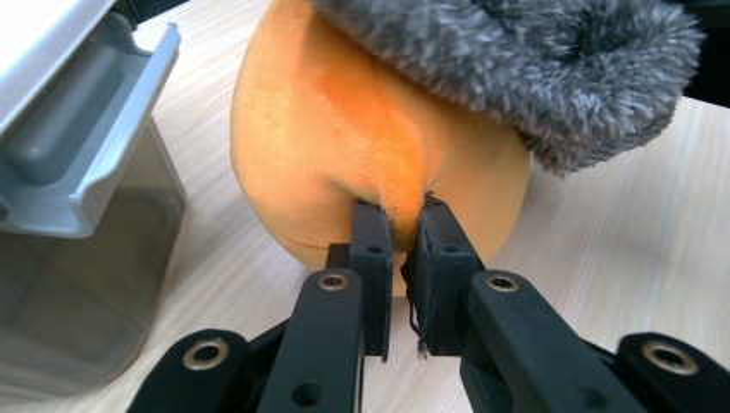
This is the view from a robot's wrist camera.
Question: What's the z-distance of the cover at pixel <532, 59> from the camera in cm? Use a full sentence.
Answer: The cover at pixel <532, 59> lies at roughly 10.2 cm from the camera.

Question: The cover at pixel <532, 59> is how far from the spot at <329, 345> in cm? Use a full sentence.
Answer: As the crow flies, the spot at <329, 345> to the cover at pixel <532, 59> is 9.2 cm.

Question: Identify whichever of the spot at <329, 345> and the orange plush at pixel <345, 155> lies farther from the camera. Use a full sentence.
Answer: For the spot at <329, 345> versus the orange plush at pixel <345, 155>, the deeper object is the orange plush at pixel <345, 155>.

Question: How much distance separates the camera from the spot at <717, 178> in cm? Use a full sentence.
Answer: The spot at <717, 178> lies at roughly 23.2 cm from the camera.

Question: For my depth test, please say which of the spot at <179, 246> and the spot at <37, 293> is the farther object. Use a full sentence.
Answer: From the camera's viewpoint, the farther of the spot at <179, 246> and the spot at <37, 293> is the spot at <179, 246>.

Question: Tell me how far into the scene the spot at <713, 193> sits, measured from the camera. Report lengths in cm. Use a full sentence.
Answer: In camera coordinates, the spot at <713, 193> has a depth of 22.5 cm.

